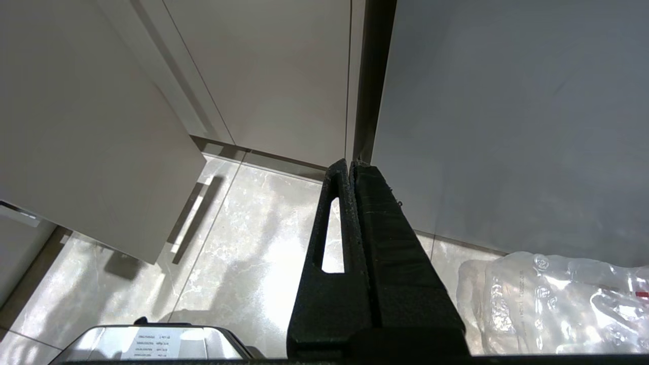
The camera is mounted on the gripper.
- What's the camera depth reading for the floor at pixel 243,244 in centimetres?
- 89.9 cm
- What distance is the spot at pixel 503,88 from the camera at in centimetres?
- 39.4 cm
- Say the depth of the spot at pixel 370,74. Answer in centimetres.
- 57.6 cm
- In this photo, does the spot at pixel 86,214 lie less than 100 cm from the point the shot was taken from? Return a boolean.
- True
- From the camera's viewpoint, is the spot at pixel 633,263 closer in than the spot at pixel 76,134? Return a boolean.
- False
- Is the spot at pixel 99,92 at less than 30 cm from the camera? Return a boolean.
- False
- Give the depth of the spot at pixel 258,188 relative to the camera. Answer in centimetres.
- 96.3 cm
